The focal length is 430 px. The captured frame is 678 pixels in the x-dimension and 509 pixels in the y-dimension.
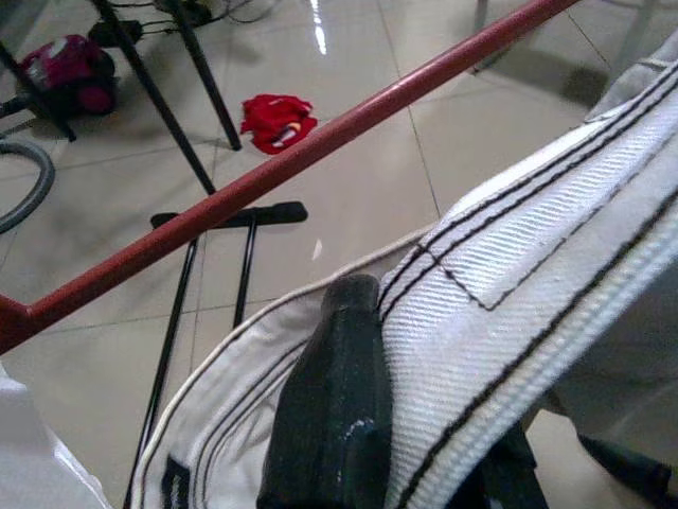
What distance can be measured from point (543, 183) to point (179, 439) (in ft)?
0.379

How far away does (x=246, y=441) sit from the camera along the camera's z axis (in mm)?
127

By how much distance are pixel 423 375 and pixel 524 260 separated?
0.024 meters

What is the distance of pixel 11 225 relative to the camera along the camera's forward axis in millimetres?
1047

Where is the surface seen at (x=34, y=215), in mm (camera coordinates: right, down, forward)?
(-769, -96, 1065)

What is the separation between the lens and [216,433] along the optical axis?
0.125m

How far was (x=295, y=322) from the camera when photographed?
12.3 centimetres

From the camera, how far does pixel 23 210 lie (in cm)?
105.4

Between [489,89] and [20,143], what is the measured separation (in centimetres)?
129.0

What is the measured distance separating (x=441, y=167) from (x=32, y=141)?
3.766 feet

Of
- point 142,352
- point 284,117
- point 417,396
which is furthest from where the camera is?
point 284,117

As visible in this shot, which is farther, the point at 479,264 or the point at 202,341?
the point at 202,341

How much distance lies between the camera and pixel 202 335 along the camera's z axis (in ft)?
2.776

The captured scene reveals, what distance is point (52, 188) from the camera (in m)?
1.111

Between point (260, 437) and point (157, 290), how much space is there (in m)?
0.863

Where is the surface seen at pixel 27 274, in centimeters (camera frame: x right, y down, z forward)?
(-71.5, 4.6, 96.8)

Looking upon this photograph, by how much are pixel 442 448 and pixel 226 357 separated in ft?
0.274

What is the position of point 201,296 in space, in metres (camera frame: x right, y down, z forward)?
(-0.292, 0.088, 0.892)

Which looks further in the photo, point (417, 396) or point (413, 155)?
point (413, 155)

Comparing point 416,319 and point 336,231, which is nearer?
point 416,319

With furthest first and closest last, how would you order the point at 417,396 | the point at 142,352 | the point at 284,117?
the point at 284,117
the point at 142,352
the point at 417,396

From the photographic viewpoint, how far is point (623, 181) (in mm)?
64

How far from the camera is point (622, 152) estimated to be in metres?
0.070
